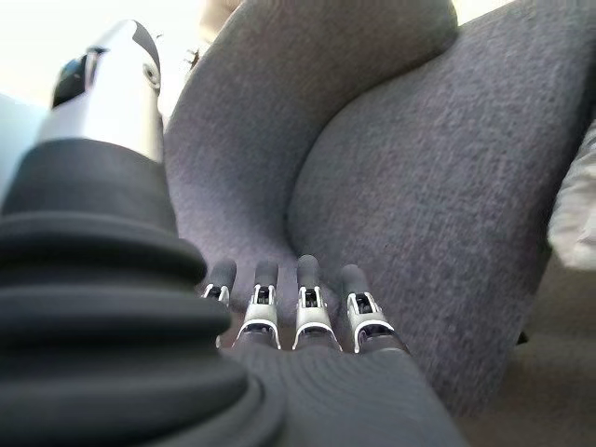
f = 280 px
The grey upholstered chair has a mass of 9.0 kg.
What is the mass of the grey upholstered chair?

9.0 kg

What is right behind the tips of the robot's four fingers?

Grey upholstered fabric

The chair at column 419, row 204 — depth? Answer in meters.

About 0.366 m.

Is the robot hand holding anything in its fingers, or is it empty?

The robot hand looks empty, with its fingers extended.

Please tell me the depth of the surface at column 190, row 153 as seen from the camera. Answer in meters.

About 0.665 m.

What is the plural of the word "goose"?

Geese

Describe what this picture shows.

A black and silver robot hand reaches toward a grey fabric-covered chair, with a bright, washed-out area at the upper left and a pale piece of material at the right edge.

